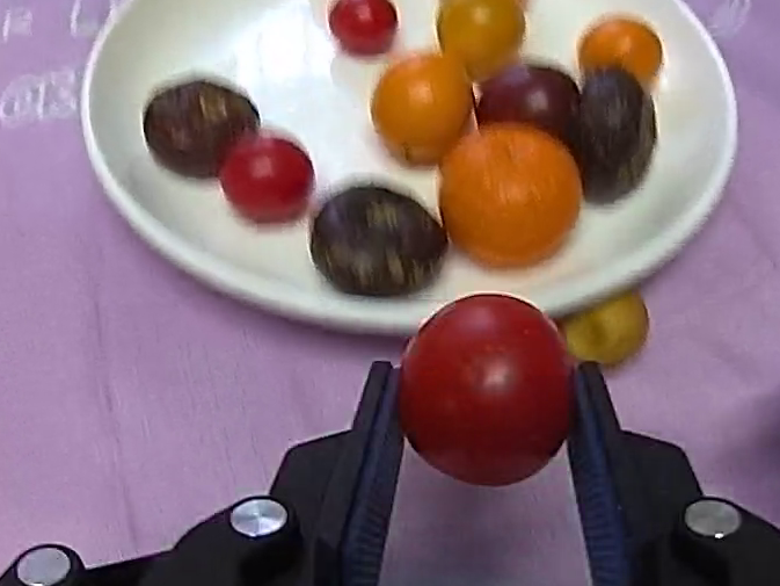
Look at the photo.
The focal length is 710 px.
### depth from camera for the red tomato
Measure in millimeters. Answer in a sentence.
In camera coordinates, the red tomato has a depth of 107 millimeters.

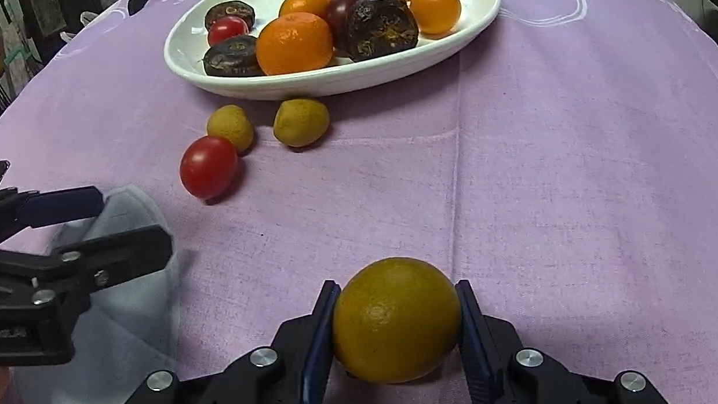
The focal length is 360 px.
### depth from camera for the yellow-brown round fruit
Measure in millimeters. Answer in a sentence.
In camera coordinates, the yellow-brown round fruit has a depth of 91 millimeters.

